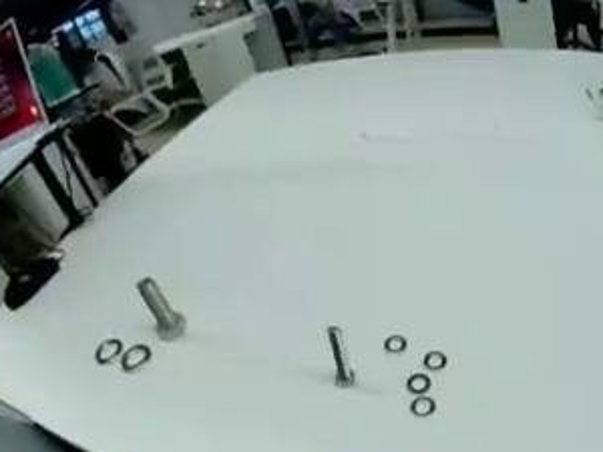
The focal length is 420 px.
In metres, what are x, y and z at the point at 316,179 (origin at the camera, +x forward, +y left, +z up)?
(0.620, -0.023, 0.067)

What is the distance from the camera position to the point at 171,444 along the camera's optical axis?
301 mm

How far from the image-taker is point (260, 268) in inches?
18.79

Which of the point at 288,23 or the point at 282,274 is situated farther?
the point at 288,23

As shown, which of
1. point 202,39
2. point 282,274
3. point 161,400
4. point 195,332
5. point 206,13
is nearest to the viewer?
point 161,400

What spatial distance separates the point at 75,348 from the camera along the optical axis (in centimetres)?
43.4

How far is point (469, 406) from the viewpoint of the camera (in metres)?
0.278

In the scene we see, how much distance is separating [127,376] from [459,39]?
497.3cm

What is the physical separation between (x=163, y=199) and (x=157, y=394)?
424 mm

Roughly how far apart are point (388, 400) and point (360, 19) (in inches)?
208.08

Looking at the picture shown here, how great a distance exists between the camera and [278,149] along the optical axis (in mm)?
753

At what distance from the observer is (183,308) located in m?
0.450

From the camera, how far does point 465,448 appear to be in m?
0.251

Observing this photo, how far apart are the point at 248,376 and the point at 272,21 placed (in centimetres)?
441.6

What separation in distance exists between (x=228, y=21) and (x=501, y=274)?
185.62 inches

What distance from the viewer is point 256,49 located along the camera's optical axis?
14.006 feet

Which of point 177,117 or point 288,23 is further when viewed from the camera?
point 288,23

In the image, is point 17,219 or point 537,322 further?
point 17,219

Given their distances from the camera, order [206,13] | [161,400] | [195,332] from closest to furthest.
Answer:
[161,400] → [195,332] → [206,13]

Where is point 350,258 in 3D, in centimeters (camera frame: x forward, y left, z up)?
(45.3, -5.3, -3.3)

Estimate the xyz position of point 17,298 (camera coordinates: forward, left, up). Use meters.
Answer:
(0.557, 0.447, -0.106)

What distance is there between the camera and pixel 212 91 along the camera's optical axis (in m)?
3.809

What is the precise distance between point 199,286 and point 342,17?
200.15 inches
